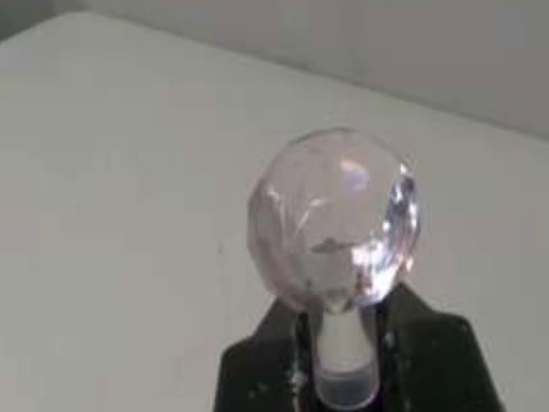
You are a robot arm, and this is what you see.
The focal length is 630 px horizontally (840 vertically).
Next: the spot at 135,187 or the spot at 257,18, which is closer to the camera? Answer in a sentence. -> Of the two, the spot at 135,187 and the spot at 257,18, the one nearest the camera is the spot at 135,187.
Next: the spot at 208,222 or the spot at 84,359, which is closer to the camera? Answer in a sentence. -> Of the two, the spot at 208,222 and the spot at 84,359, the one nearest the camera is the spot at 84,359.
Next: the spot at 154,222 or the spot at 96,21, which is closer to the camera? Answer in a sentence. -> Of the two, the spot at 154,222 and the spot at 96,21, the one nearest the camera is the spot at 154,222.
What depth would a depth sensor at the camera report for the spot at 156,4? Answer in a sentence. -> The camera sees the spot at 156,4 at a depth of 474 millimetres.
